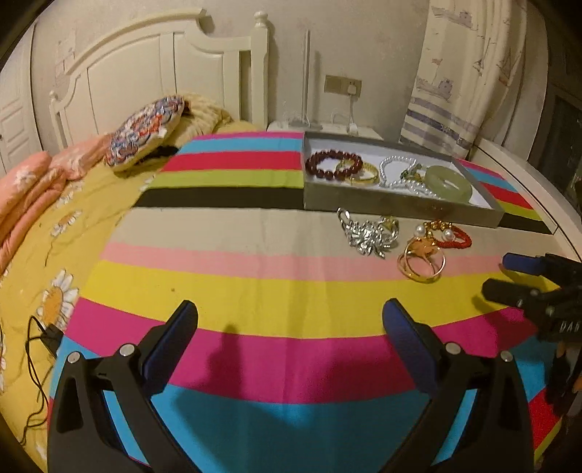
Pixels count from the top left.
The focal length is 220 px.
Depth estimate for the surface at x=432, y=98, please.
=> ~586 millimeters.
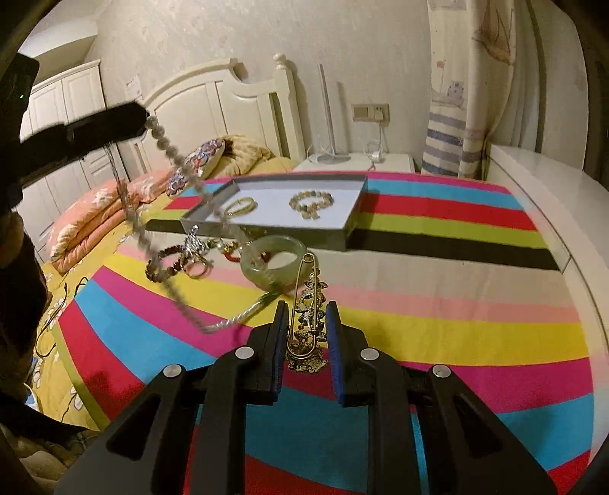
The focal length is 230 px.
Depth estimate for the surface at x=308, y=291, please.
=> ~137 millimeters.
